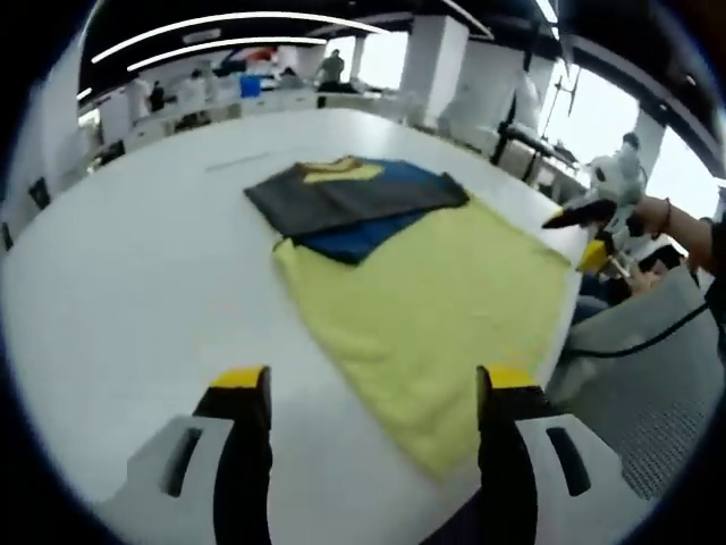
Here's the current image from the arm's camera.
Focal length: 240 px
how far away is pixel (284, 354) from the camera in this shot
Approx. 154mm.
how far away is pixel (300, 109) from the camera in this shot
Approx. 1985mm.
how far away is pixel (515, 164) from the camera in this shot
Approx. 1640mm.
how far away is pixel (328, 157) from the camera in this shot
Approx. 439mm.
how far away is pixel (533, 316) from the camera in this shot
Approx. 213mm.
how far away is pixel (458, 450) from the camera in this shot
Approx. 118mm.
